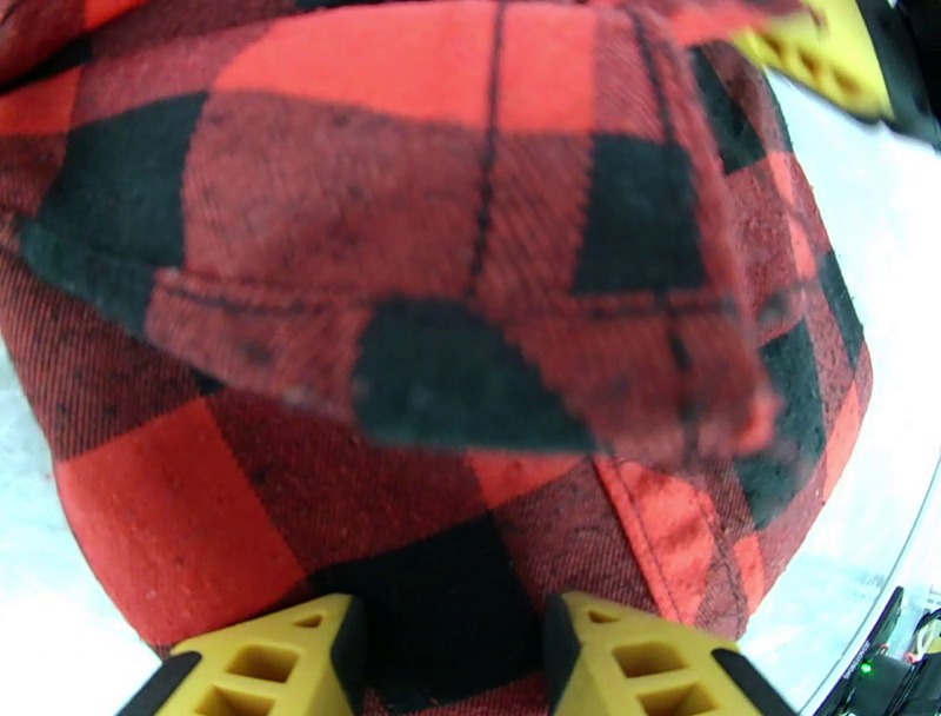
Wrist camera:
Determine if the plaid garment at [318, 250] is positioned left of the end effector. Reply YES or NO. YES
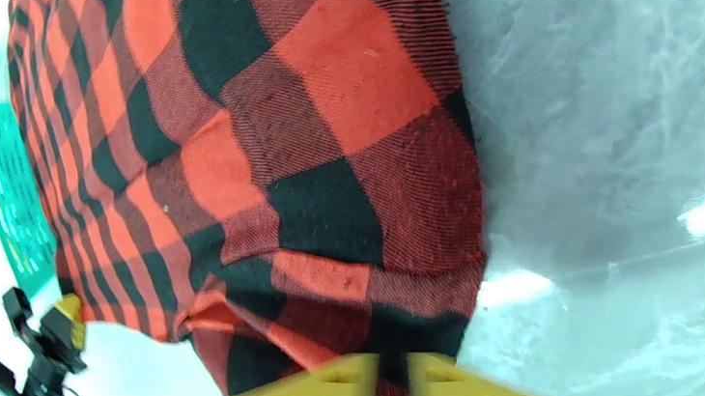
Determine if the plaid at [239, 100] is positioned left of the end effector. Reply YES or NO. YES
